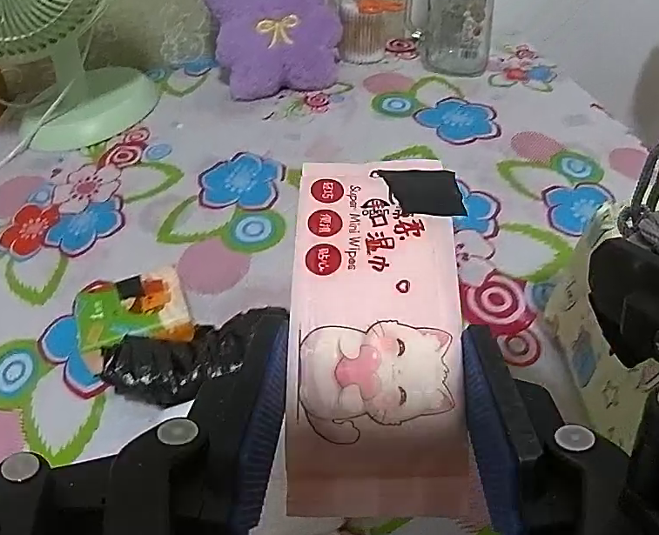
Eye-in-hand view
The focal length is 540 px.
**Question:** Guess how far the surface at (x=347, y=520) is from the lens. (in mm)
**Answer:** Roughly 244 mm.

**Question:** Guess how far the surface at (x=298, y=51) is from the lens. (in mm)
**Answer:** Roughly 528 mm.

**Question:** Guess how far the surface at (x=163, y=353) is from the lens. (in mm)
**Answer:** Roughly 281 mm.

**Question:** Guess how far the surface at (x=487, y=320) is from the lens. (in mm)
**Answer:** Roughly 325 mm.

**Question:** Guess how far the surface at (x=580, y=293) is from the lens. (in mm)
**Answer:** Roughly 263 mm.

**Question:** Guess how far the surface at (x=365, y=471) is from the lens. (in mm)
**Answer:** Roughly 111 mm.

